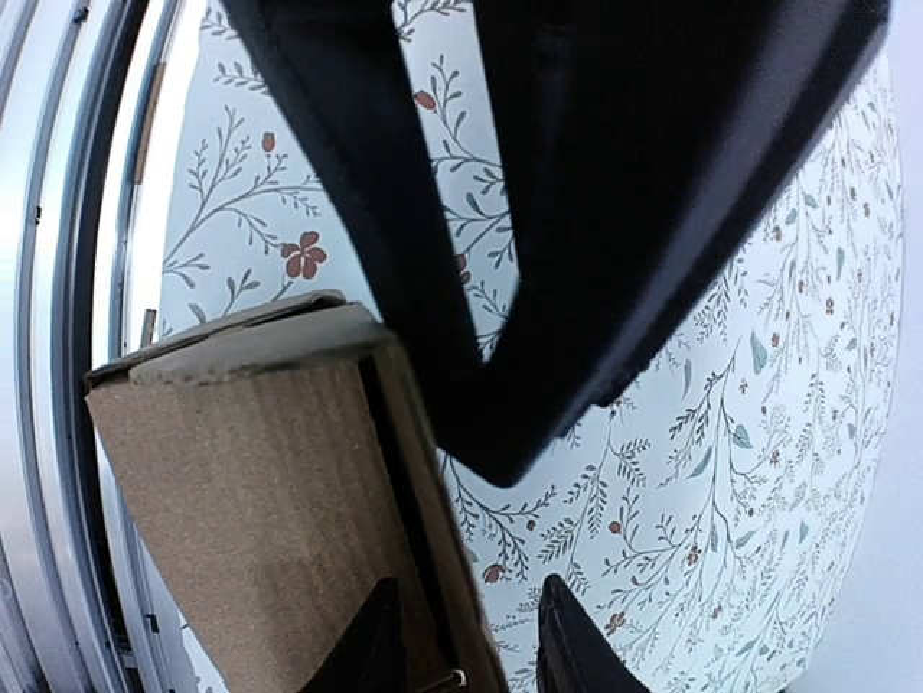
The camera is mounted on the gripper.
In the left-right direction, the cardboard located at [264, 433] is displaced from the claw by 0.036 metres left.
